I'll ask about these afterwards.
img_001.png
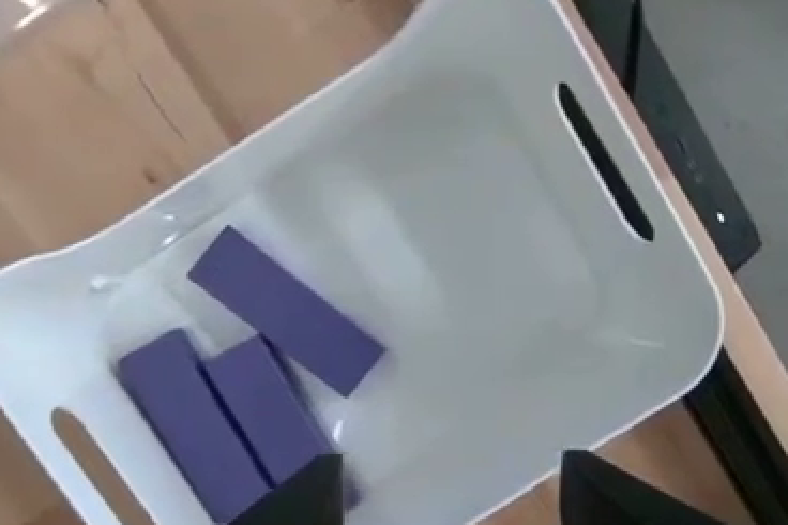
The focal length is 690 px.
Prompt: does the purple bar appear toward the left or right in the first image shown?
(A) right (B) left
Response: (B)

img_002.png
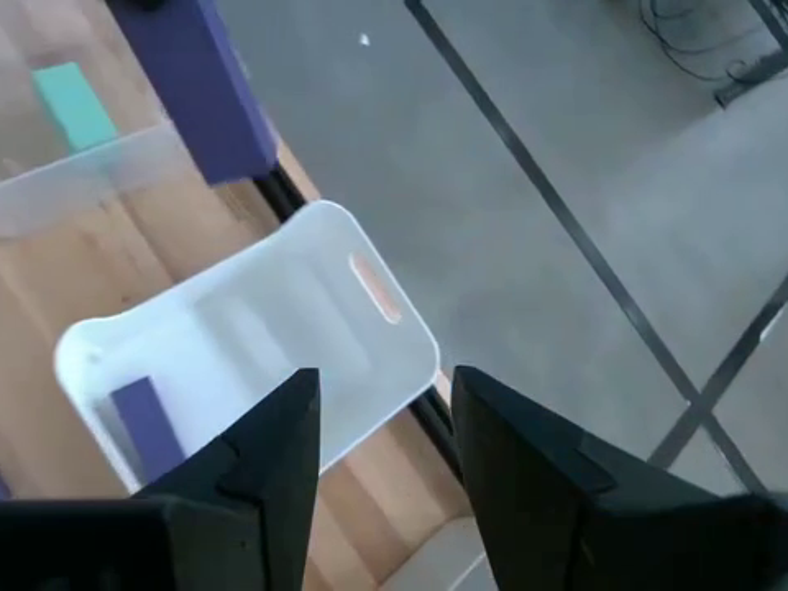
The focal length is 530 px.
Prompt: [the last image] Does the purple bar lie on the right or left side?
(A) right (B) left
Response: (B)

